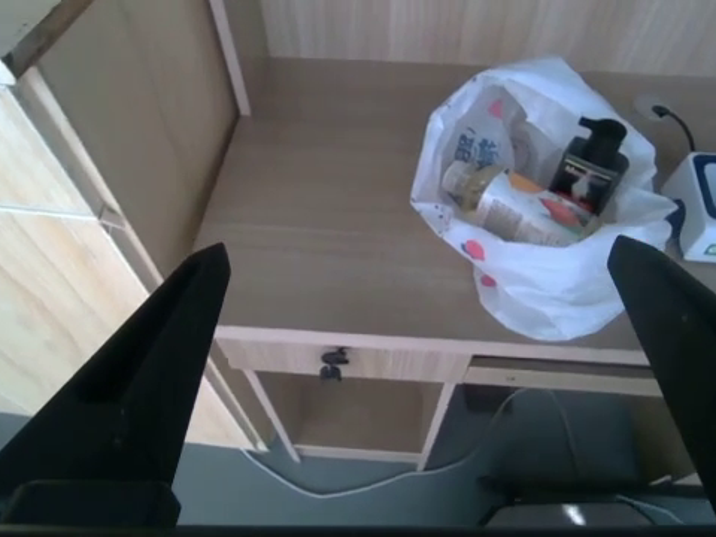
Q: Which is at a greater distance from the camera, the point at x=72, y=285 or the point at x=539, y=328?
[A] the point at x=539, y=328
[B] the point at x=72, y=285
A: B
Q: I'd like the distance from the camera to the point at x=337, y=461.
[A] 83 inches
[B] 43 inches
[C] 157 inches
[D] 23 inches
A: B
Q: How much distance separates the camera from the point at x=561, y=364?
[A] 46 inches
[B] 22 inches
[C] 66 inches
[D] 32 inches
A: B
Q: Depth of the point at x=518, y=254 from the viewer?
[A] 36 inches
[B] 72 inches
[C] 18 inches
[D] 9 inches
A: C
